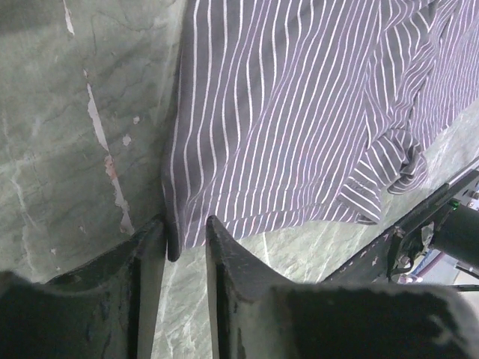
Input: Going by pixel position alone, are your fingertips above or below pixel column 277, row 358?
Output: Above
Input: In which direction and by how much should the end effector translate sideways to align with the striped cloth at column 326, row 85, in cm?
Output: Right by 7.6 centimetres
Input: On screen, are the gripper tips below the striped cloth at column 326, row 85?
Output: Yes
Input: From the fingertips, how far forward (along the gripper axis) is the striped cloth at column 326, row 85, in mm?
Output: Approximately 70 millimetres
